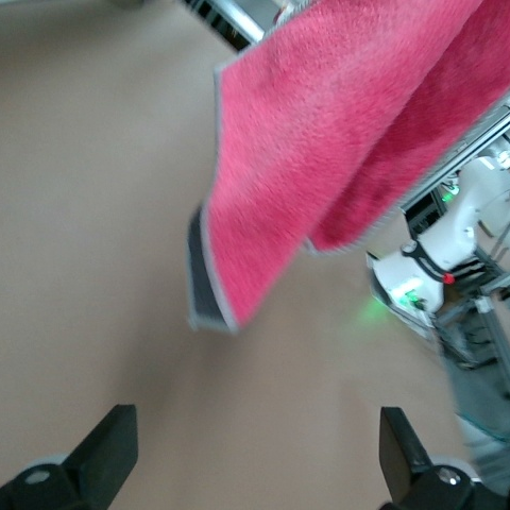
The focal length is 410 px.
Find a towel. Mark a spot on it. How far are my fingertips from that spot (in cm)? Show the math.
Where the fingertips would meet: at (260, 415), depth ≈ 16.4 cm
Towel: at (350, 100), depth ≈ 25.1 cm
Ahead = object depth - fingertip depth = 25.1 - 16.4 = 8.7 cm
Right of the fingertips ≈ 5.0 cm
Down from the fingertips ≈ -16.0 cm
Total distance = √(ahead² + right² + down²) = √(8.7² + 5.0² + (-16.0)²) = 18.9 cm
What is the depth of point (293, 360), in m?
0.671
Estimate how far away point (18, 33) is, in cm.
70.5
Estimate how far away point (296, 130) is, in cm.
26.2
